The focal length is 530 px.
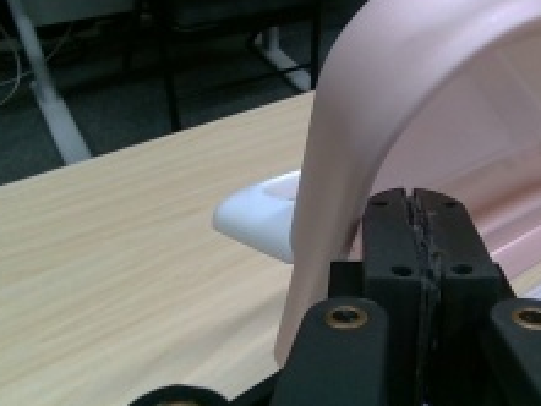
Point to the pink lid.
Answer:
[532,99]

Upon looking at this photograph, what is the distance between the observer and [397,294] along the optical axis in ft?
0.257

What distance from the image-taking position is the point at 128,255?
16.90 inches

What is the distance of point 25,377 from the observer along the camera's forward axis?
35.6cm

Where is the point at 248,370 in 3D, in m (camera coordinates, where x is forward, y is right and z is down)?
(0.348, -0.013, 0.108)

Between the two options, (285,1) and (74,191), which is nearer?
(74,191)

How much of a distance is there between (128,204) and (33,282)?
97 mm

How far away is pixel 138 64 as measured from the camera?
1.967 metres

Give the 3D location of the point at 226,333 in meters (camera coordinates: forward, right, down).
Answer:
(0.370, -0.028, 0.089)

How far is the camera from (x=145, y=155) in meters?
0.526

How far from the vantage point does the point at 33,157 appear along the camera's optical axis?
5.210ft

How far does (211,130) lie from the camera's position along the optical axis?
0.554 metres

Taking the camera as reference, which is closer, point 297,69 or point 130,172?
point 130,172

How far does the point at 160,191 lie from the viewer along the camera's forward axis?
48.4 centimetres

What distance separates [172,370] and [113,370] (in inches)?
1.43

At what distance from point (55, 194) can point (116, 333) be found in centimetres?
16.5

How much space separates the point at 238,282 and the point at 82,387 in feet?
0.394

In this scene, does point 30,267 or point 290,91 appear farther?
point 290,91
